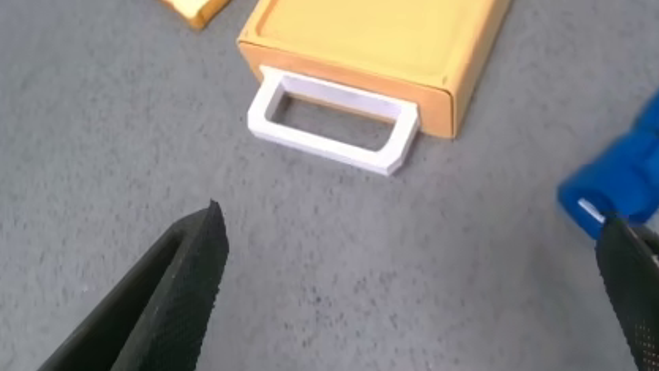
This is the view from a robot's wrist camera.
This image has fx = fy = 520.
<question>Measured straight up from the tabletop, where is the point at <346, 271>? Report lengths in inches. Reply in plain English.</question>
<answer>The point at <346, 271> is 0.0 in above the tabletop.</answer>
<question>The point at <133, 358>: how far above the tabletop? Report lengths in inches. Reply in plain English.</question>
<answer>The point at <133, 358> is 13.4 in above the tabletop.</answer>
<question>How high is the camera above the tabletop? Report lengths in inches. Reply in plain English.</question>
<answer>The lens's height over the tabletop is 16.2 in.</answer>
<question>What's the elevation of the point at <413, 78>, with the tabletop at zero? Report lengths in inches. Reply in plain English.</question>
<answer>The point at <413, 78> is 3.2 in above the tabletop.</answer>
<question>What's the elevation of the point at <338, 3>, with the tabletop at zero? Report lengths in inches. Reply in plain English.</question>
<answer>Measured up from the tabletop, the point at <338, 3> is at 2.9 in.</answer>
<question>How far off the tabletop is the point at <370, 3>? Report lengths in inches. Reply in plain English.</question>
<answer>Relative to the tabletop, the height of the point at <370, 3> is 2.9 in.</answer>
